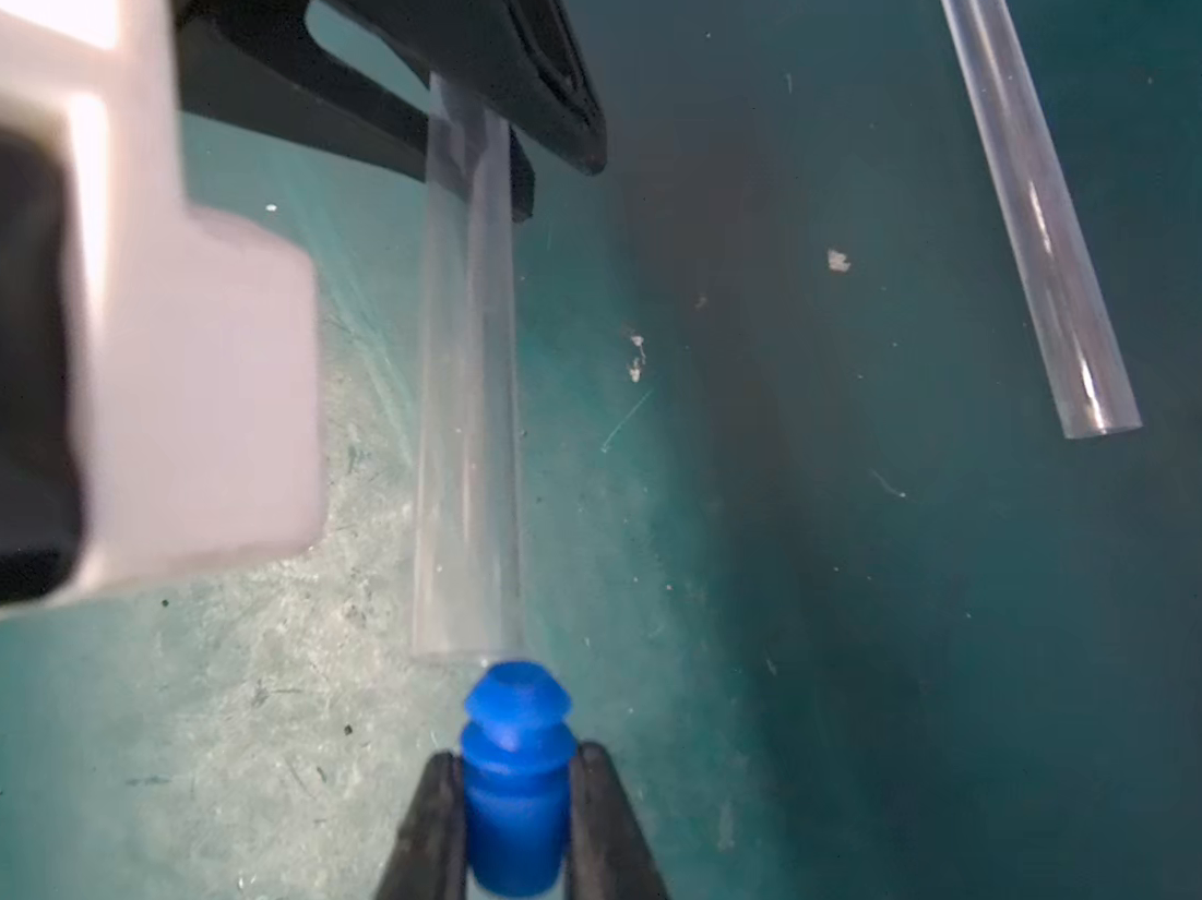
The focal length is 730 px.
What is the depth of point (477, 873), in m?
0.089
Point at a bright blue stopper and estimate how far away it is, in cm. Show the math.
Location: (514, 789)
Edge pixels: (464, 774), (568, 786)
Span in pixels = √((568 − 464)² + (786 − 774)²) = 105 px
Physical span ≈ 1.2 cm
Distance = focal length × physical span ÷ span in pixels = 730 × 1.2 ÷ 105 = 8.3 cm
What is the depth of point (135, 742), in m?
0.203
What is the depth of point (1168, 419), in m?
0.185
